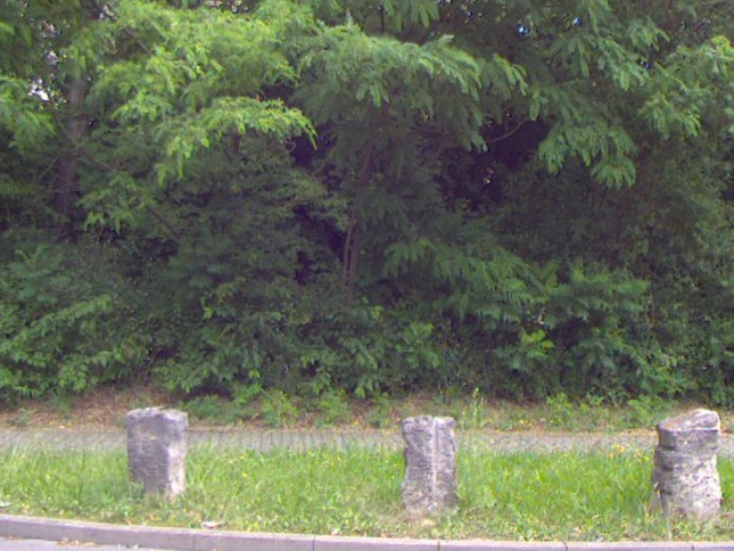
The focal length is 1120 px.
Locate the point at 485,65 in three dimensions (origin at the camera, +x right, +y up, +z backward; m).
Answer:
(1.15, 1.97, -11.18)

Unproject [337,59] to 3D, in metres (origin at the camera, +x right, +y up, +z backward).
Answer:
(-0.28, 1.87, -10.23)

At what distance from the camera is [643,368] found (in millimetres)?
13580

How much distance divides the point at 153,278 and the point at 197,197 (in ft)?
9.28

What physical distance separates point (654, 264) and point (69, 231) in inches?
321

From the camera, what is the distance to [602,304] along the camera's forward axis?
12947 mm

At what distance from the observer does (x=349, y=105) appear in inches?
546

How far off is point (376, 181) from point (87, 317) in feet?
12.1

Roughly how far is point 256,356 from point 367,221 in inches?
80.7

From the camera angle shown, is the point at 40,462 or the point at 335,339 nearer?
the point at 40,462

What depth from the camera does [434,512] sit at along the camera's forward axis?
738 centimetres

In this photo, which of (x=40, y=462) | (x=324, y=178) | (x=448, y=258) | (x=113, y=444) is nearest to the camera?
(x=40, y=462)

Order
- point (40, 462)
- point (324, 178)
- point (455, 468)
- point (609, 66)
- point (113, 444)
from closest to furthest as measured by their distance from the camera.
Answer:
point (455, 468) < point (40, 462) < point (113, 444) < point (609, 66) < point (324, 178)

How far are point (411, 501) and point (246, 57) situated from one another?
16.0 feet

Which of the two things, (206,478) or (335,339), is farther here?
(335,339)

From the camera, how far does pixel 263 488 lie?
7.67 meters

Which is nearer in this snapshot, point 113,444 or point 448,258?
point 113,444

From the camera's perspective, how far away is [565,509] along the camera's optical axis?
24.1 feet

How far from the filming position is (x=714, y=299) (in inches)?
554

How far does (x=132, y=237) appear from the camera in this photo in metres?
15.5

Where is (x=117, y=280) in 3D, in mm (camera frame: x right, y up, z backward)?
(-3117, -67, -13805)

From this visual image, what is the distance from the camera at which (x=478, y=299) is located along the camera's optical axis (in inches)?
498

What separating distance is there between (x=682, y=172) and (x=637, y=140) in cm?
102
